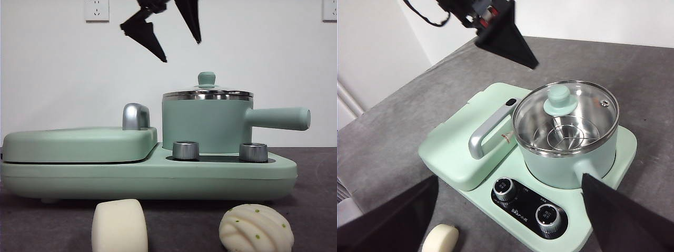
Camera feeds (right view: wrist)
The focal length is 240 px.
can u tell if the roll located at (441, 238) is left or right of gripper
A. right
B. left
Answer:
B
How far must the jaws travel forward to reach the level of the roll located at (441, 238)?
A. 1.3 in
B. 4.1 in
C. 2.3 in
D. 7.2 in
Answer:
D
